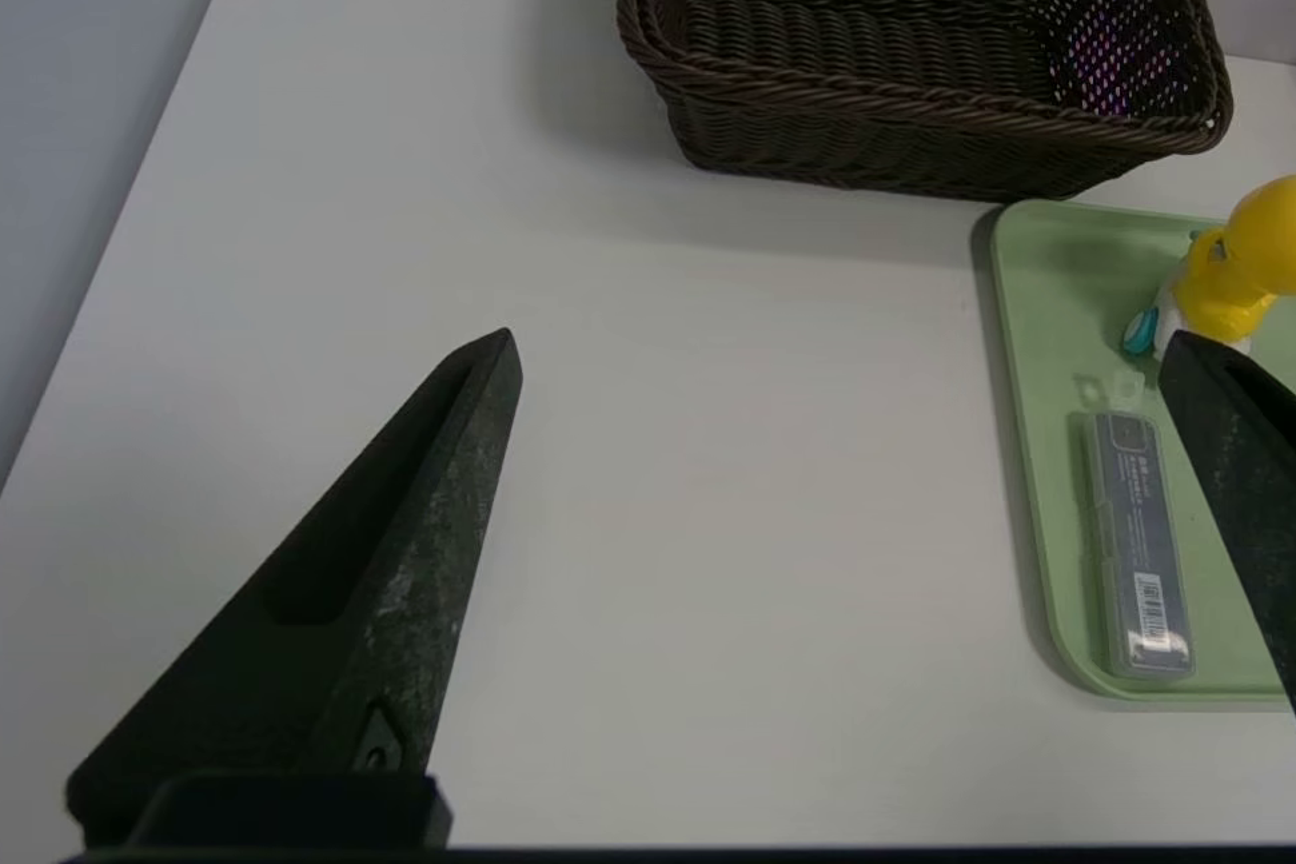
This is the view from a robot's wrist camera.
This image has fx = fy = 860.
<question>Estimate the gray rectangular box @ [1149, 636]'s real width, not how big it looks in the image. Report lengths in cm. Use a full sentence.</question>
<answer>To grasp the gray rectangular box @ [1149, 636], the gripper must open about 4 cm.</answer>
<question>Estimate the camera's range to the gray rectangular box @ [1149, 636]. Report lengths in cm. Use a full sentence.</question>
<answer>The gray rectangular box @ [1149, 636] sits 37 cm from the camera.</answer>
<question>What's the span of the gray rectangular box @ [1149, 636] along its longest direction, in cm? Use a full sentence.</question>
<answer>The actual length of the gray rectangular box @ [1149, 636] is close to 12 cm.</answer>
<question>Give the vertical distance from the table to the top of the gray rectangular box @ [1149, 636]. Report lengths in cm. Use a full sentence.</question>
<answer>Measured up from the table, the highest point of the gray rectangular box @ [1149, 636] is at 2 cm.</answer>
